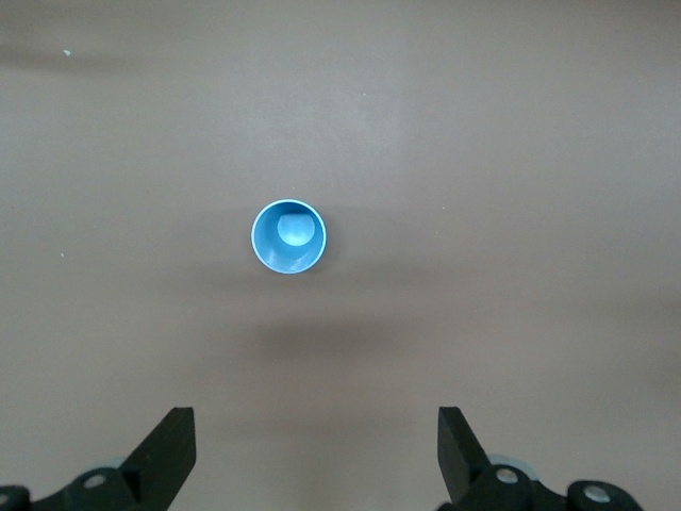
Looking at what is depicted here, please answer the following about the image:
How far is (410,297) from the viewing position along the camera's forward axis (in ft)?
1.846

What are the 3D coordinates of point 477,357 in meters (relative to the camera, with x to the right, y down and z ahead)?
(0.189, 0.138, 0.584)

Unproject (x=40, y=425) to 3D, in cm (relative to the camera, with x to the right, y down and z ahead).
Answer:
(-42.4, 23.1, 57.2)

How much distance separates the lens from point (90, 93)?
0.494 meters

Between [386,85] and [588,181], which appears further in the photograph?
[588,181]

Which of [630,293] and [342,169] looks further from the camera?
[630,293]

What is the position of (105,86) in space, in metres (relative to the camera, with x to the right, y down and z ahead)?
(-0.287, -0.209, 0.494)

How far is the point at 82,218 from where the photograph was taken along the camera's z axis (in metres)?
0.522

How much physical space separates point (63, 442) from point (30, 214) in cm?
32.2

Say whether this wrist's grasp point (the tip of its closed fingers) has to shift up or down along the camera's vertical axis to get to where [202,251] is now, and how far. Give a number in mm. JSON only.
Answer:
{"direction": "up", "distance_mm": 73}

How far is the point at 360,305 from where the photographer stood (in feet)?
1.842

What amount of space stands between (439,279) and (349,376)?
0.607ft

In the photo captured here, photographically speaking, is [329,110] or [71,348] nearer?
[329,110]

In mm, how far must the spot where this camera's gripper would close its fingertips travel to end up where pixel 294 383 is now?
433

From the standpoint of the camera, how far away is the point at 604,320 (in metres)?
0.582

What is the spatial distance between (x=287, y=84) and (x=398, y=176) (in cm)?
17.7

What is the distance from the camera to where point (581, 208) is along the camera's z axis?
0.550 meters

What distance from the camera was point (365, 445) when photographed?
0.602 meters

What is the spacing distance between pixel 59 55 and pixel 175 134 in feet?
0.515

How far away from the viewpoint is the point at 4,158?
504mm

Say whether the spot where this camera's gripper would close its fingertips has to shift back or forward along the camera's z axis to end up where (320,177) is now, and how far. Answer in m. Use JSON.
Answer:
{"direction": "forward", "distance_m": 0.362}

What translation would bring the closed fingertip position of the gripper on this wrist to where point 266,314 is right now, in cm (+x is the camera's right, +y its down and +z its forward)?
(-9.4, 1.1, 39.3)

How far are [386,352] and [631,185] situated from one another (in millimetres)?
399

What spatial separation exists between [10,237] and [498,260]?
638 mm

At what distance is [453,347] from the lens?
1.900 feet
